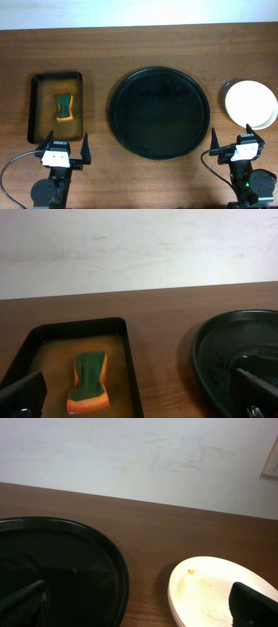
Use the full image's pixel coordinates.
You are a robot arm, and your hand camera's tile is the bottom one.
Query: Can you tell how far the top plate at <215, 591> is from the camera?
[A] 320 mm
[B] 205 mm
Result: [A] 320 mm
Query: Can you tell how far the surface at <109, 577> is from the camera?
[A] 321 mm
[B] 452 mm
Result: [A] 321 mm
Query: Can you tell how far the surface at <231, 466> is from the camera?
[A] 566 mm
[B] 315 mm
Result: [A] 566 mm
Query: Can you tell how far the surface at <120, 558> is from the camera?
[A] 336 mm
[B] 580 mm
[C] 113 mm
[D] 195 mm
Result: [A] 336 mm
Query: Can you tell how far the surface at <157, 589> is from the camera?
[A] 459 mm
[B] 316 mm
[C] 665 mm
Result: [B] 316 mm
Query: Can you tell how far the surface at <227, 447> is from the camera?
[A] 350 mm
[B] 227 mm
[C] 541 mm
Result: [C] 541 mm
